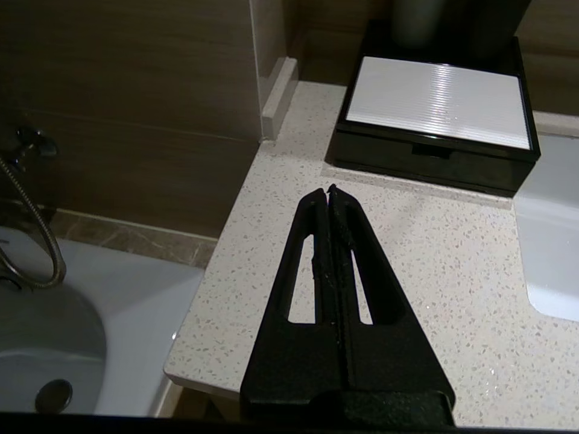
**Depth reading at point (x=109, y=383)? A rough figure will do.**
Approx. 56 centimeters

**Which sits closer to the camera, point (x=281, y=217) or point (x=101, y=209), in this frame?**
Point (x=281, y=217)

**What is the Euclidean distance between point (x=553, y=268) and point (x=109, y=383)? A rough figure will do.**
Approx. 66 centimeters

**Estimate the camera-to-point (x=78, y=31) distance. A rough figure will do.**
Approx. 45 centimeters

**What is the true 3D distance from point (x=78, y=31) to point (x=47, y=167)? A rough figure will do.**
Approx. 32 centimeters

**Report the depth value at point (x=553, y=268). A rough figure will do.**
Approx. 55 centimeters

